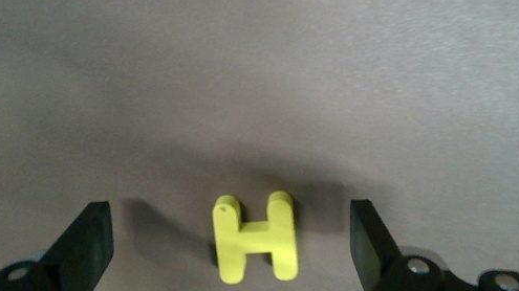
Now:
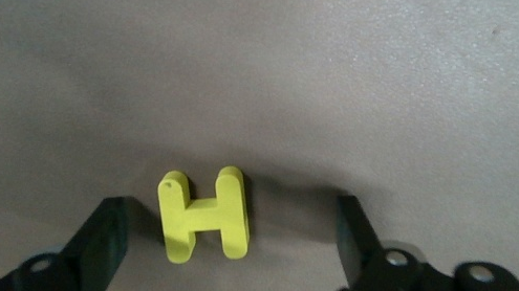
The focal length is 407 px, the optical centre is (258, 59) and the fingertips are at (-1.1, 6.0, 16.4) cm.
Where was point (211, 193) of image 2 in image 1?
[262, 216]
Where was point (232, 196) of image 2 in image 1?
[283, 220]
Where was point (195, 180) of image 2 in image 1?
[246, 203]
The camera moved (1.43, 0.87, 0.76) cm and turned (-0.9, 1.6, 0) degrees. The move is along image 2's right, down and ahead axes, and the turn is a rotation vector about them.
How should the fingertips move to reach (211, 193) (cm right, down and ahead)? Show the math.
Match in image 1: (262, 216)
Lens distortion: small
Corrected for the turn = (262, 216) rotated by (0.9, -1.6, 0) degrees = (251, 209)
Parallax in x = 251 − 211 = 40 px
Pixels from centre = 251 − 258 = -7 px
Depth = (focal length × move right − pixels from centre × move ahead) ÷ parallax = (407 × 1.43 − (-7) × 0.76) ÷ 40 = (582.01 − (-5.32)) ÷ 40 = 587.33 ÷ 40 = 14.7 cm
Right of the camera = (x − centre x) × depth ÷ focal length = (211 − 258) × 14.7 ÷ 407 = -1.7 cm
Down from the camera = (y − centre y) × depth ÷ focal length = (193 − 59) × 14.7 ÷ 407 = 4.8 cm
From the fingertips = (right, down, depth) − fingertips = (-1.7, 4.8, 14.7) − (-1.1, 6.0, 16.4) = (-0.6, -1.2, -1.7) cm
Between the fingers? maybe
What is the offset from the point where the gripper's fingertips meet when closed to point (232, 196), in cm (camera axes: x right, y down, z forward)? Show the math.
Match in image 1: (283, 220)
Lens distortion: small
Corrected for the turn = (283, 220) rotated by (0.9, -1.6, 0) degrees = (271, 212)
Parallax in x = 271 − 232 = 39 px
Pixels from centre = 271 − 258 = 13 px
Depth = (focal length × move right − pixels from centre × move ahead) ÷ parallax = (407 × 1.43 − 13 × 0.76) ÷ 39 = (582.01 − 9.88) ÷ 39 = 572.13 ÷ 39 = 14.7 cm
Right of the camera = (x − centre x) × depth ÷ focal length = (232 − 258) × 14.7 ÷ 407 = -0.9 cm
Down from the camera = (y − centre y) × depth ÷ focal length = (196 − 59) × 14.7 ÷ 407 = 4.9 cm
From the fingertips = (right, down, depth) − fingertips = (-0.9, 4.9, 14.7) − (-1.1, 6.0, 16.4) = (0.2, -1.1, -1.7) cm
Between the fingers? maybe
